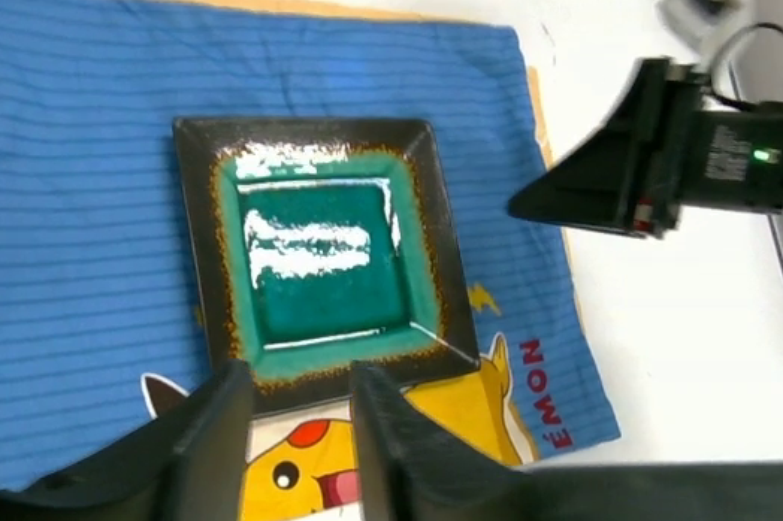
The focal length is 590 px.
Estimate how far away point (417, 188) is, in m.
0.46
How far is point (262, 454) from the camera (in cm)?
39.3
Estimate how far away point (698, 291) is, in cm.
57.9
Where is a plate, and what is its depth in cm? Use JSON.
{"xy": [325, 238], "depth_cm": 43.1}
